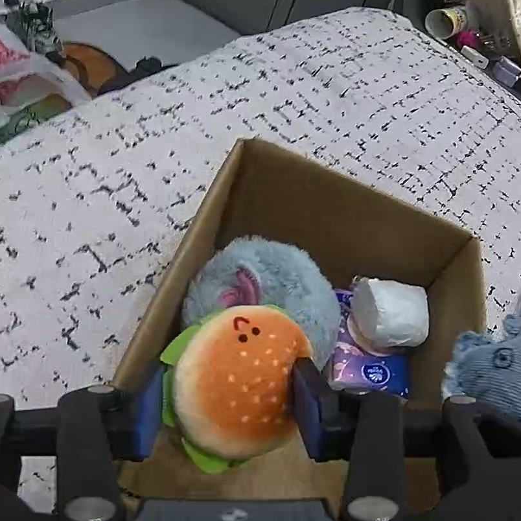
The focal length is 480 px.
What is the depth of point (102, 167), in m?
0.34
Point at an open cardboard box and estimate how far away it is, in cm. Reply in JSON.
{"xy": [341, 218], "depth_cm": 27.9}
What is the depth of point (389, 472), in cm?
6.8
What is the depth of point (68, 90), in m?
0.99
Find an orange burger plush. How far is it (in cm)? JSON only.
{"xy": [238, 386], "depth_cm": 13.0}
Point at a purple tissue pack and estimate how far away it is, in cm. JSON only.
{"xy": [370, 370], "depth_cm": 25.9}
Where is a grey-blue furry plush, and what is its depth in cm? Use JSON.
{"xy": [270, 282], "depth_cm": 22.7}
